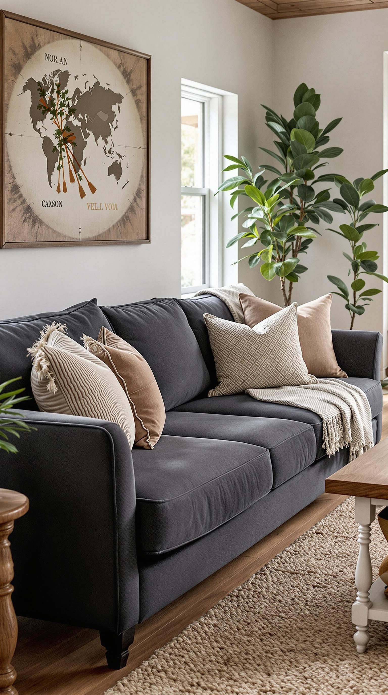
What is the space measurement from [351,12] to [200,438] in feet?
13.0

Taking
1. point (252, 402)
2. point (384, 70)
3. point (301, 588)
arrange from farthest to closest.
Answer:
point (384, 70) → point (252, 402) → point (301, 588)

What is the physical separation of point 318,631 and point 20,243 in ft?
6.23

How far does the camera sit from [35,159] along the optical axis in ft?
10.6

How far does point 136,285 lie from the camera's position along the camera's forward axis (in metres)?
4.09

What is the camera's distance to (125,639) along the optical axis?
6.77 ft

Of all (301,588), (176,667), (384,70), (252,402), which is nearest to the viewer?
(176,667)

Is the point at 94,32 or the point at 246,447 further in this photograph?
the point at 94,32

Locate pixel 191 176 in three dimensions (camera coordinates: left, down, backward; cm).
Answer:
(2, -111, -497)

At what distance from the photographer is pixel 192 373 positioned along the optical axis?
11.1ft

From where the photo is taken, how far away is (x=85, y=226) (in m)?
3.59

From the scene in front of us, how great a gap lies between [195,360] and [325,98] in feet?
10.0

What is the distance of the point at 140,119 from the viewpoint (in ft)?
13.0

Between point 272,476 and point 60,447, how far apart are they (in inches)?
38.2

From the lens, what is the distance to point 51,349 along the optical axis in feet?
7.42

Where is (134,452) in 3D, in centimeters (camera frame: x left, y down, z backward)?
(20, 35, -254)

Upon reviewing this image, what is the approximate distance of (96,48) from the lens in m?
3.58

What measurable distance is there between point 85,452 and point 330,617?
96 cm

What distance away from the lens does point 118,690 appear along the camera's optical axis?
195 cm

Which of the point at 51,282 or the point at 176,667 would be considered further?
the point at 51,282

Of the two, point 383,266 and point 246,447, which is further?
point 383,266

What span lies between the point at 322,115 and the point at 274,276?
140 centimetres

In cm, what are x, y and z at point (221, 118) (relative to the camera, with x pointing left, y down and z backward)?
(-18, -155, -520)
